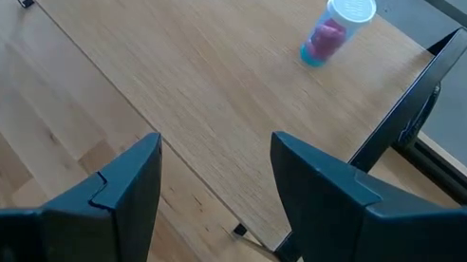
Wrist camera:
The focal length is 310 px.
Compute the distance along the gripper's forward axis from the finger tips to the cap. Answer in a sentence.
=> The fingertips would draw level with the cap after a forward move of 9.4 cm.
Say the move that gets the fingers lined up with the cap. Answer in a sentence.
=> The gripper is lined up with the cap once it moves 8.5 cm to the right and 4.2 cm up.
